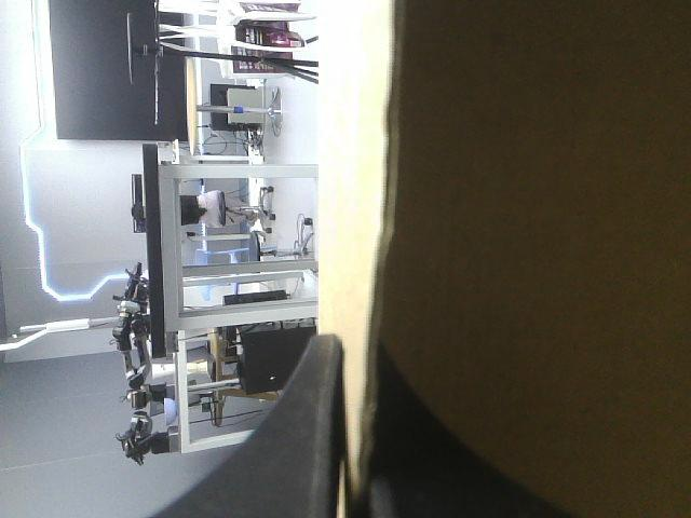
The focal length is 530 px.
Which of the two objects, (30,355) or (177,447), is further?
(30,355)

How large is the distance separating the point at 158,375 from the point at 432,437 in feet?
9.160

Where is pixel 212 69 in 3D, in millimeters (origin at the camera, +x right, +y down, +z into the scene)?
(-1140, -1440, 4737)

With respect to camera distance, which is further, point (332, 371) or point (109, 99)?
point (109, 99)

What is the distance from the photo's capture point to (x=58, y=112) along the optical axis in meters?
3.848

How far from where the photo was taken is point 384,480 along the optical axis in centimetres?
6.5

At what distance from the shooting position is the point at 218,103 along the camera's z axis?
15.854 feet

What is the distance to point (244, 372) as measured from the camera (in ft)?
8.425

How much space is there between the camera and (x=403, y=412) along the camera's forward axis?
0.272ft

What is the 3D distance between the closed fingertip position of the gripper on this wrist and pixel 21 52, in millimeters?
4486

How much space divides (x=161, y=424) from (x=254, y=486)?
293.7 cm

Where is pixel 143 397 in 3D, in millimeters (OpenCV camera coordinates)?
(-934, 781, 2537)

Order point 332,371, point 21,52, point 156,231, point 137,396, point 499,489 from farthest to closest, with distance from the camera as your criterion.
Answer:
1. point 21,52
2. point 137,396
3. point 156,231
4. point 332,371
5. point 499,489

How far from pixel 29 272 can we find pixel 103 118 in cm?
126.6

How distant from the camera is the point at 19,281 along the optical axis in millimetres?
3979

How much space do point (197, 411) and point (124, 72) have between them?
8.217ft

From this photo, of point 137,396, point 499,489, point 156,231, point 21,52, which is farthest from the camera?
point 21,52

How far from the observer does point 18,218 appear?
3.921 meters

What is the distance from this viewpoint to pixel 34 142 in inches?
152.84

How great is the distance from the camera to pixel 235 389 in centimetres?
272.6

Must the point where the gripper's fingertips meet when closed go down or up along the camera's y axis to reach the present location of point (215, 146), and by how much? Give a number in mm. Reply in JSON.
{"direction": "up", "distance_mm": 868}

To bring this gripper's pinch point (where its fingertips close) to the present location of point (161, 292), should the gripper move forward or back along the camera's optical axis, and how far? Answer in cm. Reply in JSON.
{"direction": "forward", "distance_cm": 165.5}

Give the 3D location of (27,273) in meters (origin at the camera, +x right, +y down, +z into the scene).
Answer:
(-2.315, 0.305, 3.983)

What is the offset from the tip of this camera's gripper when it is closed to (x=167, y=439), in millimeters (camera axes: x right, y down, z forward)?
(-835, 968, 2470)

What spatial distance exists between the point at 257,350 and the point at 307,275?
2.535 feet

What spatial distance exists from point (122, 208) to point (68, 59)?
43.59 inches

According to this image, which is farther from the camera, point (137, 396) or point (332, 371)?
point (137, 396)
